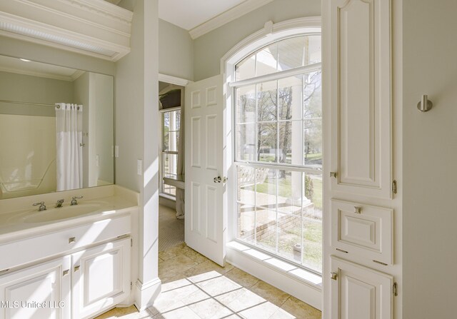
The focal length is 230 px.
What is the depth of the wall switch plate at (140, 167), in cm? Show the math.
Edges: (139, 159), (139, 175)
Real size ~ 14.6 cm
Size in the image = 175 - 159 = 16 px
Depth = focal length * real size / size in the image = 230 * 14.6 / 16 = 209.9 cm
